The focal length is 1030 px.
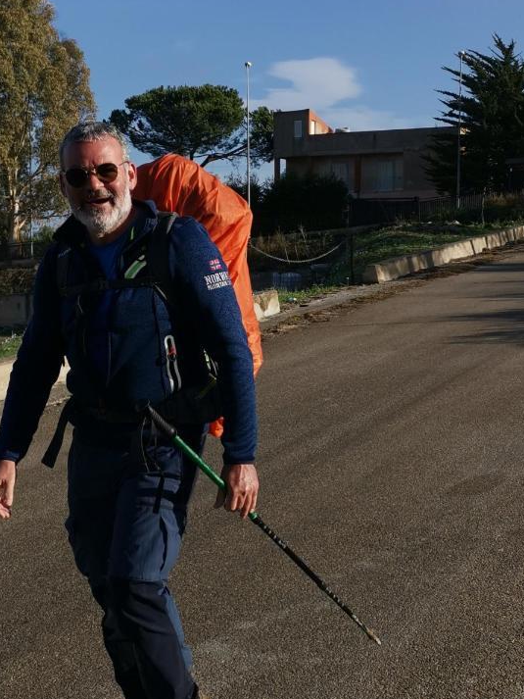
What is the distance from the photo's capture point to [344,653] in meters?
3.87

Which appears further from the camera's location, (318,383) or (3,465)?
(318,383)

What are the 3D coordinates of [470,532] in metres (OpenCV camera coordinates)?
(1.05, 0.92, 5.16)

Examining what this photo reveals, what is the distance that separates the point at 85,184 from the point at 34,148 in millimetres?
51143

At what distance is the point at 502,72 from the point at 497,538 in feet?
172

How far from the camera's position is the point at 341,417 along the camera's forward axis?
7846 mm

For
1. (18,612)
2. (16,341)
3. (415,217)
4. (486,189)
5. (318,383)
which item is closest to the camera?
(18,612)

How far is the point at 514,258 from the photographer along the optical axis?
68.3 ft

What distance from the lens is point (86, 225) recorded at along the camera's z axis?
317 centimetres

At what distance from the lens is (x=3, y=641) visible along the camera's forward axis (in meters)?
4.12

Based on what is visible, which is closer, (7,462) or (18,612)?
(7,462)

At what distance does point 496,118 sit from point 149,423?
5311 centimetres

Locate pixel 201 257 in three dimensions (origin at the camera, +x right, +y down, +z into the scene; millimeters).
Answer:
(-187, -283, 3169)

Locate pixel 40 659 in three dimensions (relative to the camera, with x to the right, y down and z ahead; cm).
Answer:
(-85, 119, 393)

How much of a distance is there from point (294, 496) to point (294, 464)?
0.70 metres

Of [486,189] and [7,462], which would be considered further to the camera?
[486,189]

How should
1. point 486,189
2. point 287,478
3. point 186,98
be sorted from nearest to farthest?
1. point 287,478
2. point 486,189
3. point 186,98

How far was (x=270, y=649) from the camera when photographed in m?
3.91

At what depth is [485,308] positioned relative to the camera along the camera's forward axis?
13453 millimetres

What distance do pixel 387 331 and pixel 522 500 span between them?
21.0ft

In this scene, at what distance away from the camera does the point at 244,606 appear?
4.35m

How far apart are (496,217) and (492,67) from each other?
23.2 metres

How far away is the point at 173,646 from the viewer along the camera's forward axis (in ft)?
9.98
